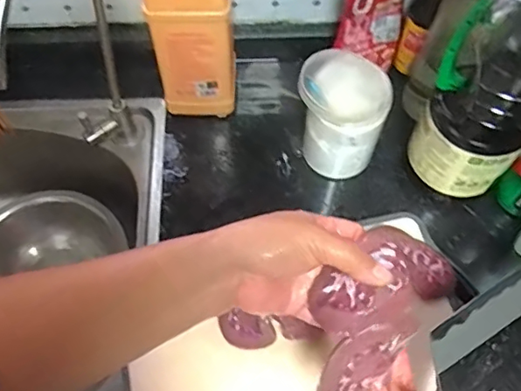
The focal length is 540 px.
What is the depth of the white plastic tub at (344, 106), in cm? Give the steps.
Edge pixels: (343, 49), (343, 179)
Actual span ≈ 14.2 cm
Apparent span = 179 - 49 = 130 px
Depth = focal length · actual span / apparent span = 540 · 14.2 / 130 = 59.0 cm
